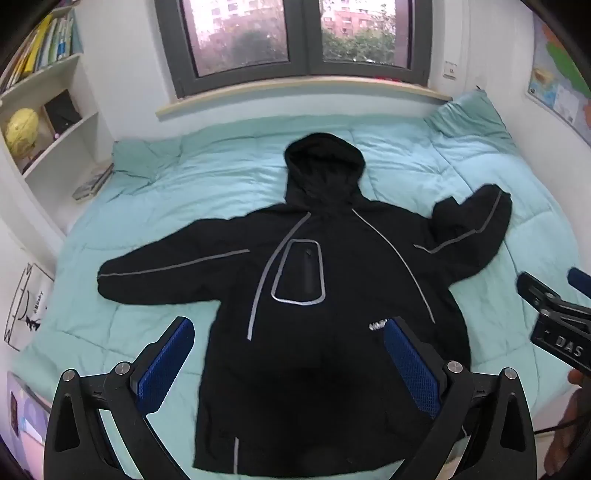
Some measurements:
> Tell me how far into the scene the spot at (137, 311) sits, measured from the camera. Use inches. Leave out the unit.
17.9
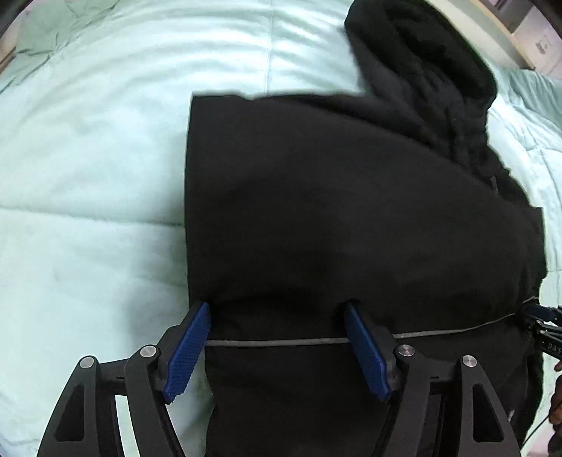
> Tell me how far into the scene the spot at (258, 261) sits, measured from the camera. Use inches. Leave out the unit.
4.2
